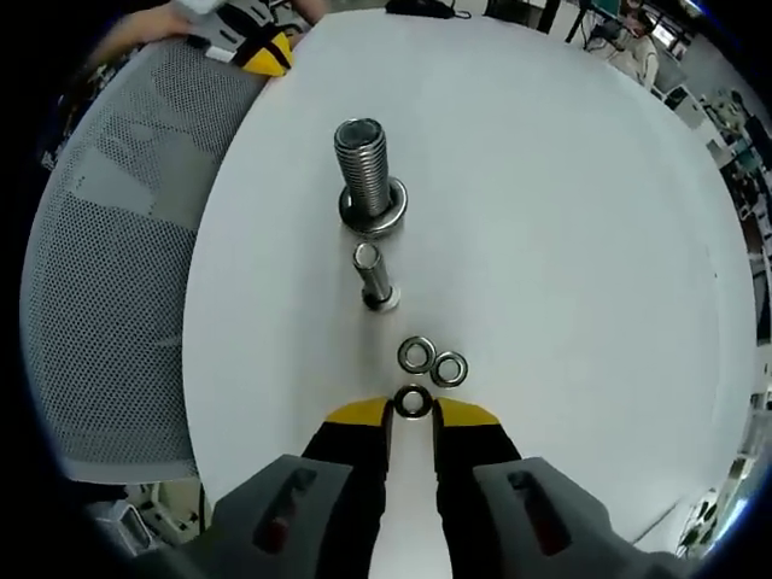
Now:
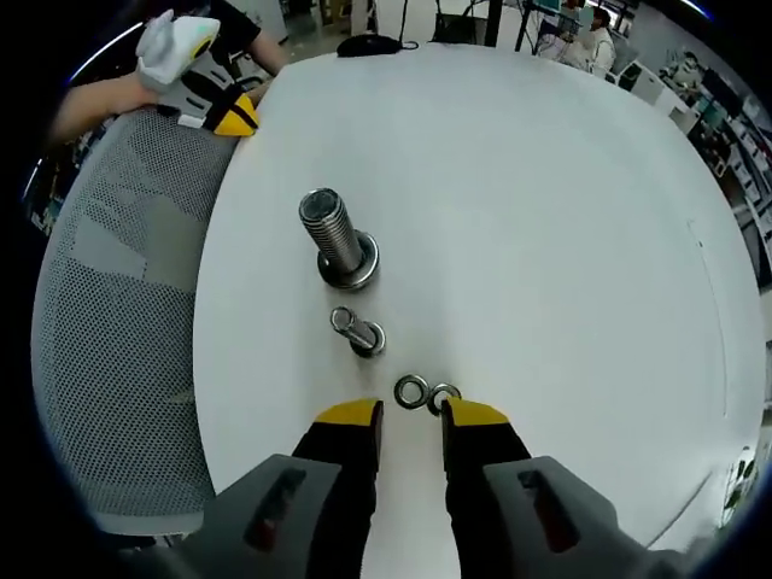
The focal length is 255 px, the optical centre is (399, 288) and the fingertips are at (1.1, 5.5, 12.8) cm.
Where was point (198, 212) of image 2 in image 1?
[212, 150]
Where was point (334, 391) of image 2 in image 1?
[337, 346]
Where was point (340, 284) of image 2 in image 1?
[361, 228]
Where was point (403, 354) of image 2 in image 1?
[414, 313]
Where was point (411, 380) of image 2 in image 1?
[418, 343]
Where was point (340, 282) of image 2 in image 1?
[361, 226]
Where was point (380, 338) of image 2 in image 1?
[394, 292]
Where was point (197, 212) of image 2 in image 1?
[211, 150]
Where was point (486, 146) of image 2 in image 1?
[527, 123]
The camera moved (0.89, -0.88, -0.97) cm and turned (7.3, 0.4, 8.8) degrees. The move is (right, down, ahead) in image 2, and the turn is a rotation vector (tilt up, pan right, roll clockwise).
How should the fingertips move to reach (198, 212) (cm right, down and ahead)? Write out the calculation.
Same point in image 1: (212, 150)
Lens distortion: too large to triangulate
Depth by eye ≈ 19.1 cm
Right of the camera ≈ -20.5 cm
Down from the camera ≈ -7.8 cm
Offset = (right, down, depth) - fingertips = (-20.5, -7.8, 19.1) - (1.1, 5.5, 12.8) = (-21.6, -13.3, 6.3) cm
Between the fingers? no
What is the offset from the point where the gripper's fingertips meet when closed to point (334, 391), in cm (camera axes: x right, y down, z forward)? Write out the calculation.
Same point in image 1: (337, 346)
Lens distortion: too large to triangulate
Depth by eye ≈ 13.4 cm
Right of the camera ≈ -3.7 cm
Down from the camera ≈ 5.9 cm
Offset = (right, down, depth) - fingertips = (-3.7, 5.9, 13.4) - (1.1, 5.5, 12.8) = (-4.8, 0.4, 0.6) cm
Between the fingers? maybe
